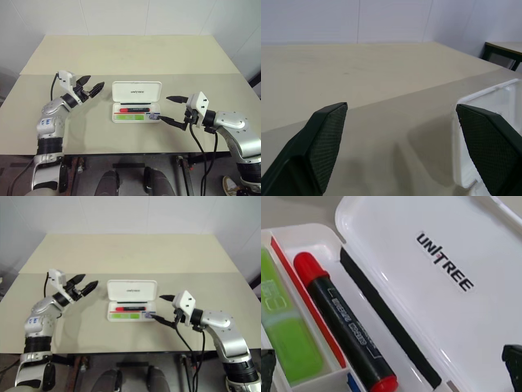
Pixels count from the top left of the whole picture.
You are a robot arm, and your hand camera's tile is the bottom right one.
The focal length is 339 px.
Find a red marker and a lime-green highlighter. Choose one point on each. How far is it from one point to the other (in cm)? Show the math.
Red marker: pixel (344, 323), depth ≈ 21.8 cm
Lime-green highlighter: pixel (280, 312), depth ≈ 21.7 cm
Gap in the image plane ≈ 4.2 cm
Depth gap = 21.8 − 21.7 = 0.1 cm
Distance = √(gap in the image plane² + depth gap²) = √(4.2² + 0.1²) = 4.2 cm
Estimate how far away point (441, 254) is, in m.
0.230
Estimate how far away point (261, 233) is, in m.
0.257
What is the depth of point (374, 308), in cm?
25.1
